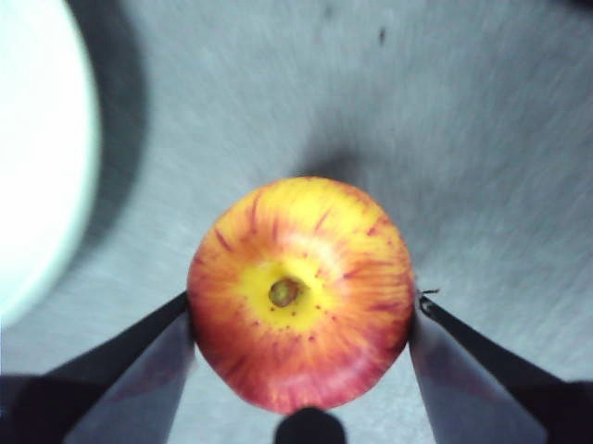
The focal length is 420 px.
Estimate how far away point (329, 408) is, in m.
0.110
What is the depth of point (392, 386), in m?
0.193
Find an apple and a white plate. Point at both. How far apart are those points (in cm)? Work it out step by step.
Apple: at (301, 287), depth ≈ 11.0 cm
White plate: at (48, 101), depth ≈ 18.2 cm
Difference across the image ≈ 13.1 cm
Depth difference = 18.2 − 11.0 = 7.2 cm
Straight-line distance = √(difference across the image² + depth difference²) = √(13.1² + 7.2²) = 14.9 cm
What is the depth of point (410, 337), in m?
0.121
